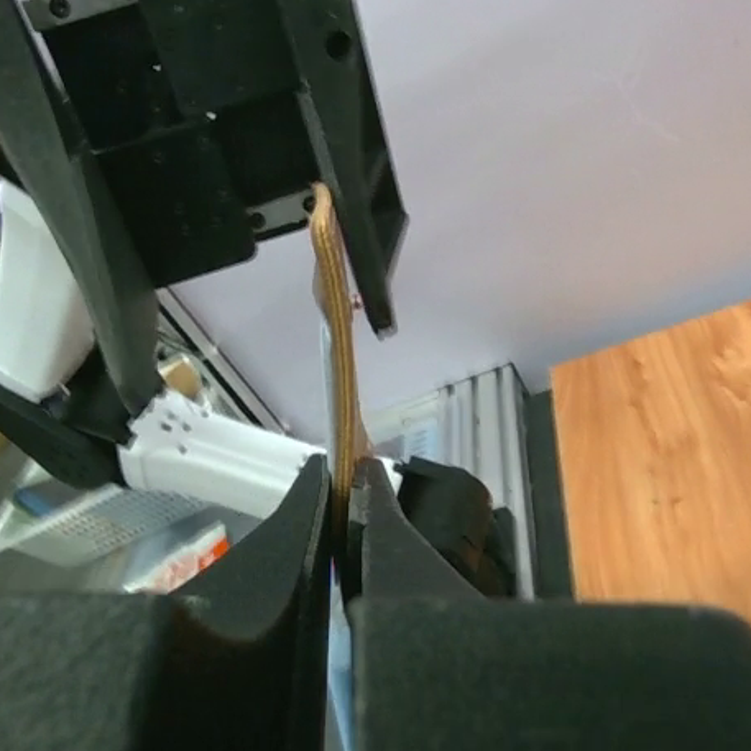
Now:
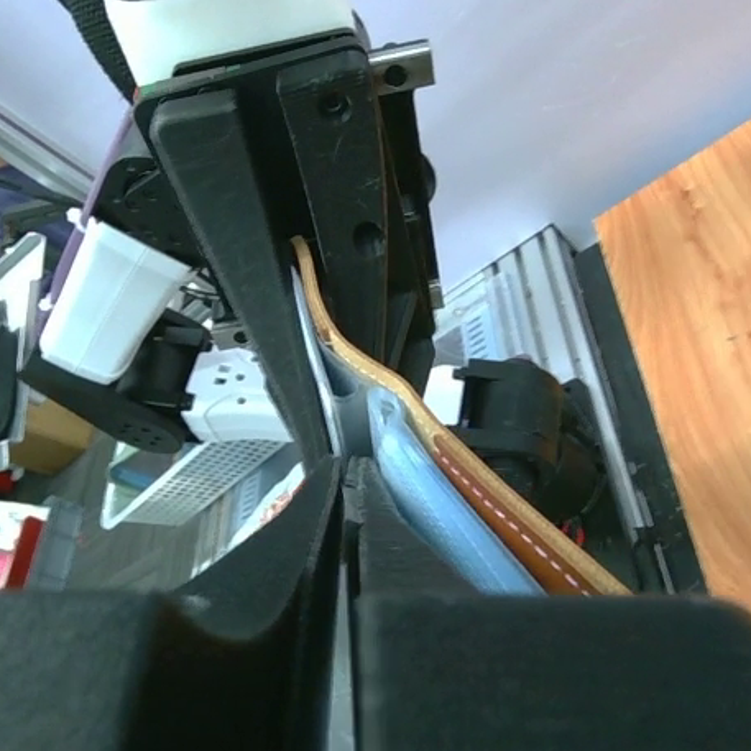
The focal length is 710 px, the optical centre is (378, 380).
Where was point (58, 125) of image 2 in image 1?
hidden
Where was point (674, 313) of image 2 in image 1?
[607, 467]
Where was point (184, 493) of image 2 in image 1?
[85, 535]
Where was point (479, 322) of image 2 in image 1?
[424, 436]
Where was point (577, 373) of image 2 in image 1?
[507, 503]
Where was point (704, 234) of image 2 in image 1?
[646, 403]
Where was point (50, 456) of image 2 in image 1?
out of view
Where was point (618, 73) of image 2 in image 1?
[600, 245]
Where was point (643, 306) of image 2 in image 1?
[580, 455]
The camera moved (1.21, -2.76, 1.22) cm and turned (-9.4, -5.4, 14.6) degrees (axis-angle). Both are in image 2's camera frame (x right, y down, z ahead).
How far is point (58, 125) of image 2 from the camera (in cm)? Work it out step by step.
Same point in image 1: hidden, so can't triangulate
Depth by eye ≈ 64.7 cm
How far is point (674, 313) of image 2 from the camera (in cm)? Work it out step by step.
Same point in image 1: (607, 467)
Lens distortion: small
Corrected for the turn = (607, 467) rotated by (9.4, 5.4, -14.6) degrees = (683, 281)
Shift in y = 281 - 313 = -32 px
Pixels from centre = 281 - 380 = -99 px
Depth = (focal length × move down - pixels from centre × move ahead) / shift = (710 × (-2.76) - (-99) × 1.22) / (-32) = (-1959.6 - (-120.78)) / (-32) = -1838.82 / (-32) = 57.5 cm
